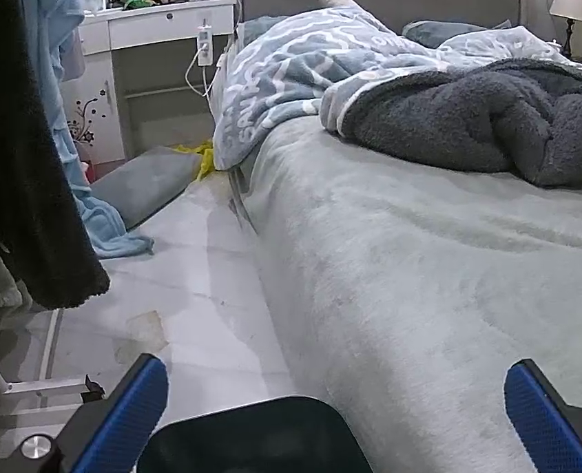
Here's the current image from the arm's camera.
Is it the case that the dressing table near (158, 25) is closer to the camera than the dark green trash bin near (198, 445)? Yes or no?
No
Depth reading at the point at (88, 336) in meters? Round it.
Maybe 0.89 m.
So how far away from us is the point at (387, 218) in this picture in meters? Round it.
Approximately 0.44 m.
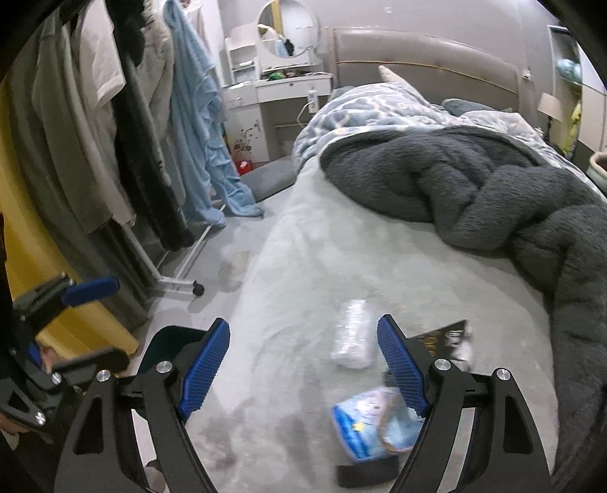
Is it the case that the blue-and-white snack packet near (376, 425) is closer to the camera than the point at (153, 273)? Yes or no?
Yes
Depth reading at the point at (310, 416) in meters? Round it.
Maybe 0.16 m.
So how far away from us is the black packet near (444, 336) in this picture in meters? Round it.
Approximately 0.15 m.
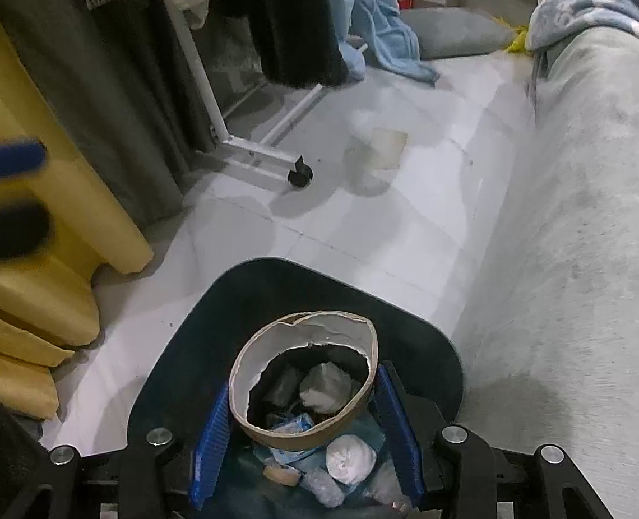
Is it the case that the point at (476, 42) is closer to the camera than the pale cup near (382, 148)? Yes or no?
No
Depth reading at the point at (244, 375) in meters? Round it.
Maybe 0.11 m.
So how far away from us is the point at (527, 58) in this picture in meters? Round it.
Approximately 0.95 m.
